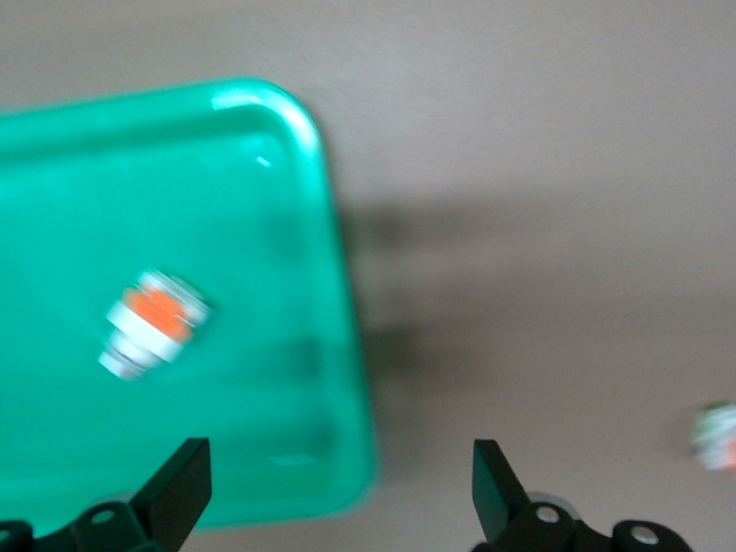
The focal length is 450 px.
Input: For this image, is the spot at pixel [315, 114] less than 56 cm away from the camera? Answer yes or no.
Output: yes
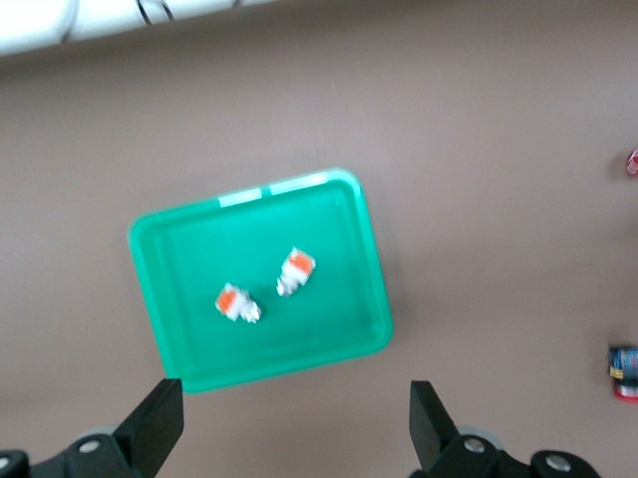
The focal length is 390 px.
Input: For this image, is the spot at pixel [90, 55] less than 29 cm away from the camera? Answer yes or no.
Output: no
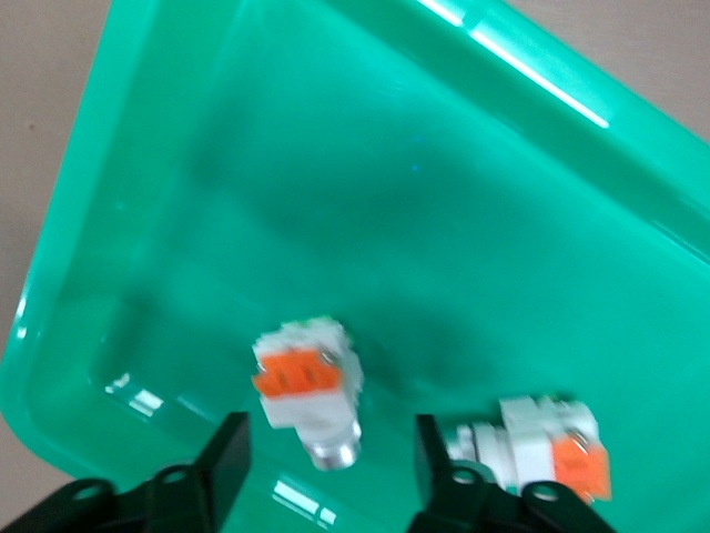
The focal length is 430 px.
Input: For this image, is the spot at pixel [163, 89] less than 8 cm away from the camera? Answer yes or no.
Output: no
